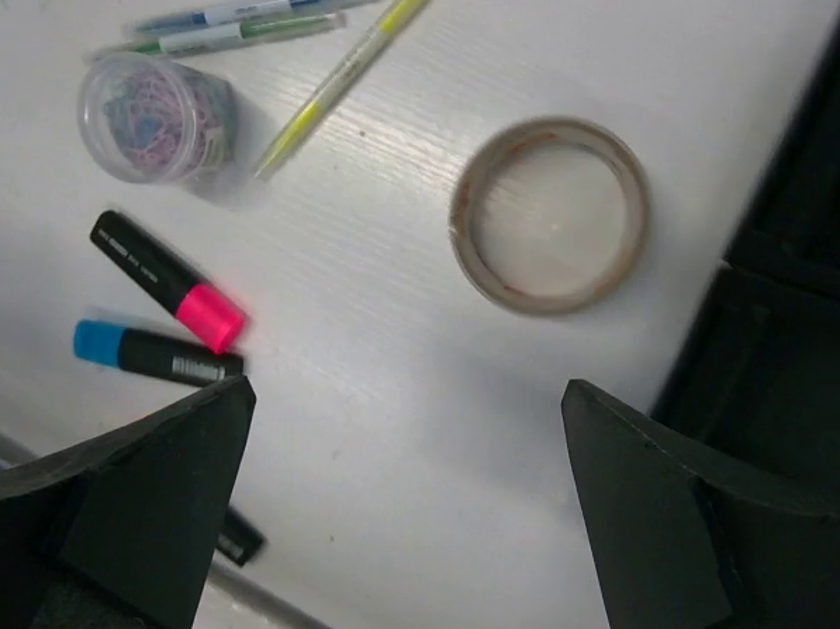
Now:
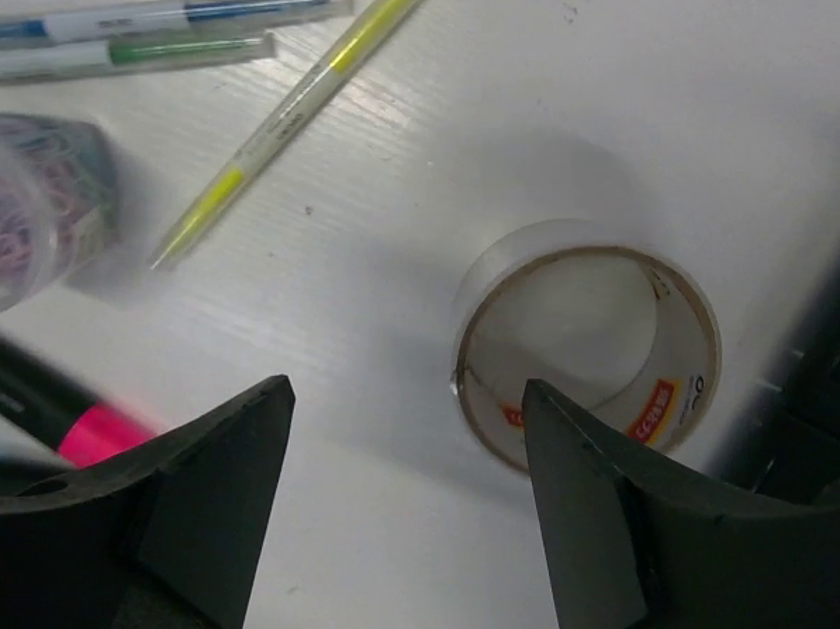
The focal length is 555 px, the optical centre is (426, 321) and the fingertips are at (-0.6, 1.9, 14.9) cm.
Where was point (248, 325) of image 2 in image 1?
[316, 225]
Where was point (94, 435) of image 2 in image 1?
[200, 304]
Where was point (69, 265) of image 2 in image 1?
[200, 159]
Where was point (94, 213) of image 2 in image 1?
[220, 129]
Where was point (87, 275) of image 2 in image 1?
[210, 185]
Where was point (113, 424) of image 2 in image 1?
[213, 297]
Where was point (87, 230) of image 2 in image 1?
[215, 138]
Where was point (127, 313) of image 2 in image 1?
[233, 213]
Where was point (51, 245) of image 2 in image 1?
[192, 141]
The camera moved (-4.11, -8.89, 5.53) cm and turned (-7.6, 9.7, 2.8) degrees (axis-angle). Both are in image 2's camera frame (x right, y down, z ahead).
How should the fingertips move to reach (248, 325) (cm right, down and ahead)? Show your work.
In image 1: (316, 225)
Lens distortion: small
With the camera's turn undone = (316, 225) rotated by (7.6, -9.7, -2.8) degrees = (201, 148)
Parallax in y = 148 - 325 = -177 px
Pixels from centre = 148 - 321 = -173 px
Depth = (focal length * move down - pixels from centre * move ahead) / parallax = (555 * (-8.89) - (-173) * 5.53) / (-177) = (-4933.95 - (-956.69)) / (-177) = -3977.26 / (-177) = 22.5 cm
Right of the camera = (x - centre x) * depth / focal length = (248 - 426) * 22.5 / 555 = -7.2 cm
Down from the camera = (y - centre y) * depth / focal length = (325 - 321) * 22.5 / 555 = 0.2 cm
Offset = (right, down, depth) - fingertips = (-7.2, 0.2, 22.5) - (-0.6, 1.9, 14.9) = (-6.6, -1.7, 7.6) cm
Is that point where the fingertips would close? no
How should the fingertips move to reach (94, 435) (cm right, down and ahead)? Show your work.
In image 1: (200, 304)
Lens distortion: small
With the camera's turn undone = (200, 304) rotated by (7.6, -9.7, -2.8) degrees = (75, 239)
Parallax in y = 239 - 435 = -196 px
Pixels from centre = 239 - 321 = -82 px
Depth = (focal length * move down - pixels from centre * move ahead) / parallax = (555 * (-8.89) - (-82) * 5.53) / (-196) = (-4933.95 - (-453.46)) / (-196) = -4480.49 / (-196) = 22.9 cm
Right of the camera ~ -13.9 cm
Down from the camera ~ 4.8 cm
Offset = (right, down, depth) - fingertips = (-13.9, 4.8, 22.9) - (-0.6, 1.9, 14.9) = (-13.3, 2.9, 8.0) cm
Is that point where the fingertips would close? no
